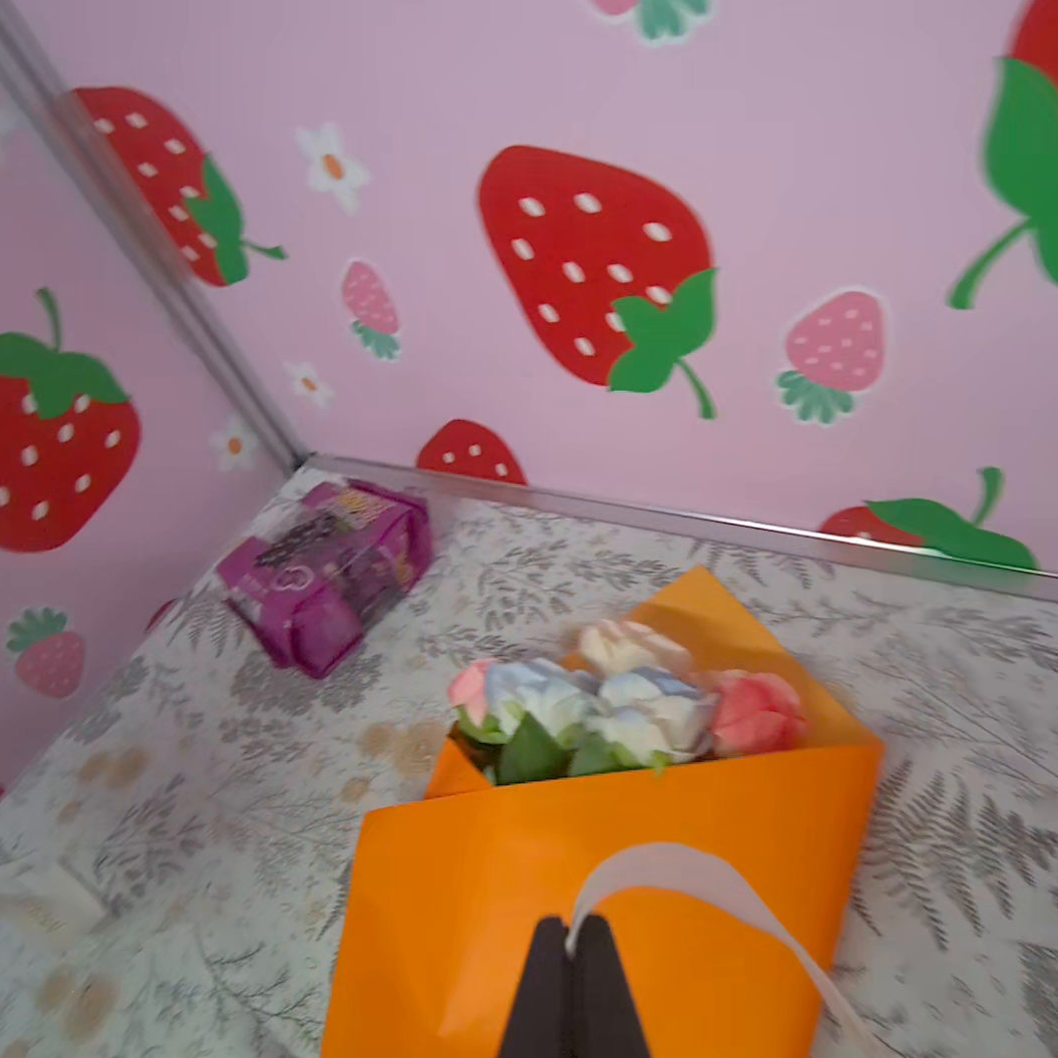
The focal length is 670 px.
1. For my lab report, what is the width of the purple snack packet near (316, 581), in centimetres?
11.7 centimetres.
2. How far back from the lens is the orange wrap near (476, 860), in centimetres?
38.8 centimetres.
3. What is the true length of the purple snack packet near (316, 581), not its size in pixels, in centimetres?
17.1 centimetres.
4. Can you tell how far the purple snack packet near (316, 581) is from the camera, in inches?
21.9 inches.
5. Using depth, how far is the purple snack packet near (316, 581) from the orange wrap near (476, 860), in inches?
10.8 inches.
